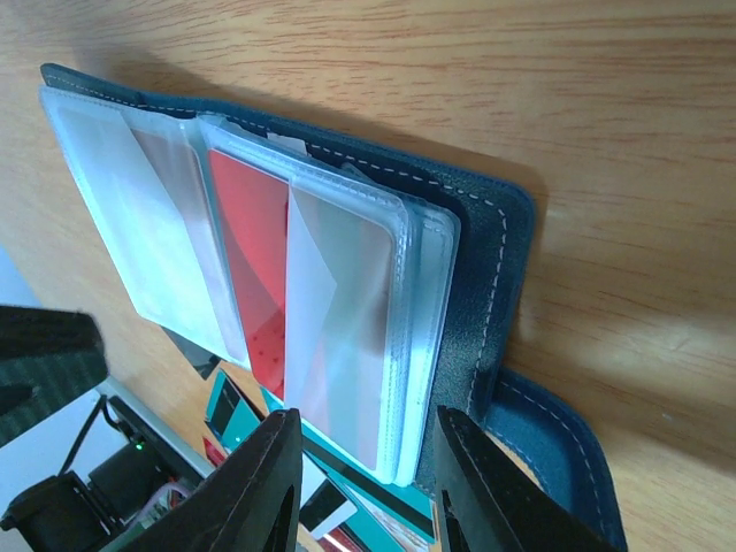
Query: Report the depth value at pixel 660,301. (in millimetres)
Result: 65 mm
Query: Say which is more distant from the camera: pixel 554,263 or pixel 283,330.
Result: pixel 283,330
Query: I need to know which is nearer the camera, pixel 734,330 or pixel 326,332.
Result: pixel 734,330
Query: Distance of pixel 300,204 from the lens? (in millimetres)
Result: 91 mm
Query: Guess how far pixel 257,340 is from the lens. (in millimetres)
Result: 140 mm
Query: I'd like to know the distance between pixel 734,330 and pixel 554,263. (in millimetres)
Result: 25 mm
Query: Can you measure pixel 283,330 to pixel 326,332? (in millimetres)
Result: 20 mm
